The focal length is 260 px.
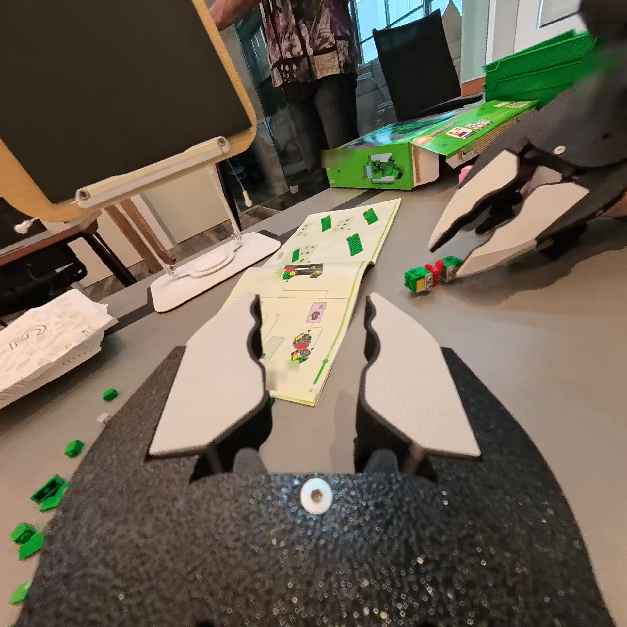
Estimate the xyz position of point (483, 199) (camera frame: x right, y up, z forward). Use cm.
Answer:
(14.1, 9.5, 21.9)

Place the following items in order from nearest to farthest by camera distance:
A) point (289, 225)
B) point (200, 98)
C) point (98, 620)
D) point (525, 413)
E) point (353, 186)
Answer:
point (98, 620)
point (525, 413)
point (200, 98)
point (289, 225)
point (353, 186)

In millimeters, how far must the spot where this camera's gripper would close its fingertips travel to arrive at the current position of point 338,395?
86

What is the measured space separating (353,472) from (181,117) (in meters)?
0.47

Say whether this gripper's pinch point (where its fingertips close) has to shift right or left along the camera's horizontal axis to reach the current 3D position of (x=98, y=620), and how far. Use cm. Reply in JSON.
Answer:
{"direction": "left", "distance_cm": 3.0}

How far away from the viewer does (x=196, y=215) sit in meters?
3.49

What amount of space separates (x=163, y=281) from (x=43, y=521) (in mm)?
373

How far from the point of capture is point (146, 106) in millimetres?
348

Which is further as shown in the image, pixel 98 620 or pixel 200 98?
pixel 200 98

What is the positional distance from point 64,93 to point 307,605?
1.674 ft

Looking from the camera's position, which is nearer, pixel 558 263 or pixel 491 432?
pixel 491 432

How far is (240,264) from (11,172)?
28.1cm

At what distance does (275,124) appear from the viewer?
331.5cm

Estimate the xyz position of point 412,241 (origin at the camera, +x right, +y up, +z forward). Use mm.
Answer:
(126, 91, 333)

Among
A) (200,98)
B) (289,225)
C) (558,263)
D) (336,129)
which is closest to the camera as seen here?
(558,263)

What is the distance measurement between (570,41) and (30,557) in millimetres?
785

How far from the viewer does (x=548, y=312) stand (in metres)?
0.19

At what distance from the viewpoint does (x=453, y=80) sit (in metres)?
1.26

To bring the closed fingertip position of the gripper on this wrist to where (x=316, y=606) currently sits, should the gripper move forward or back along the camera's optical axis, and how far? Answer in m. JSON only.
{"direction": "back", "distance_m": 0.106}

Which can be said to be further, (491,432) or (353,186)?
(353,186)

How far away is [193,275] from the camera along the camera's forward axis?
452 mm

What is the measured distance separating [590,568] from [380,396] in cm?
4.5

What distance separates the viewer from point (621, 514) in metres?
0.11

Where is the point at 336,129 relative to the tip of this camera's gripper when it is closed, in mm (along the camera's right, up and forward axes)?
(119, 942, 1217)

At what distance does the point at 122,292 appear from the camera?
0.52 m

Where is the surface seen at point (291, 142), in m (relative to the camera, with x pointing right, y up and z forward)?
(-0.272, 2.078, 3.203)

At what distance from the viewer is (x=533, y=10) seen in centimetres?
282.5
